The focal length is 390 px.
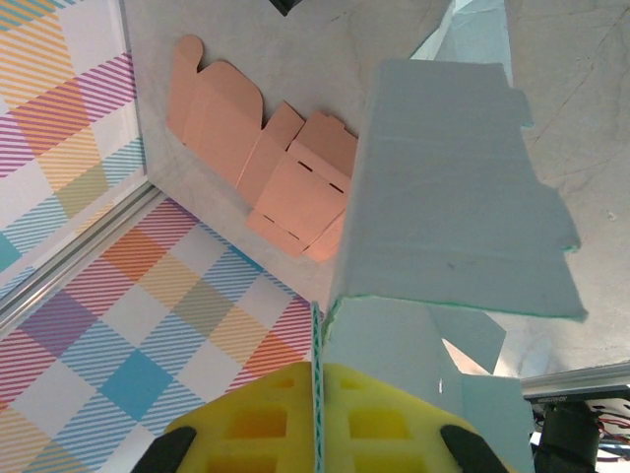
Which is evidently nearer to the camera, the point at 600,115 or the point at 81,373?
the point at 600,115

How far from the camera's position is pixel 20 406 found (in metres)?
0.609

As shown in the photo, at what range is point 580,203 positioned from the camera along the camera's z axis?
0.323 meters

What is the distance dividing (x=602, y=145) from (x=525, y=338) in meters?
0.285

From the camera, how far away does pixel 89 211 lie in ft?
2.278

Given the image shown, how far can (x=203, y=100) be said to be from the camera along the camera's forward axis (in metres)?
0.481

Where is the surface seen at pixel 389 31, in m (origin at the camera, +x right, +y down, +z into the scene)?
(0.064, -0.167, 0.310)

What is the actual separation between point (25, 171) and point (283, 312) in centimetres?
49.8

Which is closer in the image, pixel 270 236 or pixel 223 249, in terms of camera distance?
pixel 270 236

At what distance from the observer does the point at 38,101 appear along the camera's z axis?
457 millimetres

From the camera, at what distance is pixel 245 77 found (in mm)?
431

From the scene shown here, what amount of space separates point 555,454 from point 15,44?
774 mm

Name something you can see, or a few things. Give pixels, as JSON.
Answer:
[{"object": "pale blue paper box", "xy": [454, 197]}]

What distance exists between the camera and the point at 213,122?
50.1 cm

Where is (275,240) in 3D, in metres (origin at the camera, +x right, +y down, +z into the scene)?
(-0.056, 0.005, 0.613)

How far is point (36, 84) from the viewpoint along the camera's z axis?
1.447 feet

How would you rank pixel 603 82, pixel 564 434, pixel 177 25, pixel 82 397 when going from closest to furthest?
pixel 603 82
pixel 177 25
pixel 564 434
pixel 82 397

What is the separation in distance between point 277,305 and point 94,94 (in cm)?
49.3
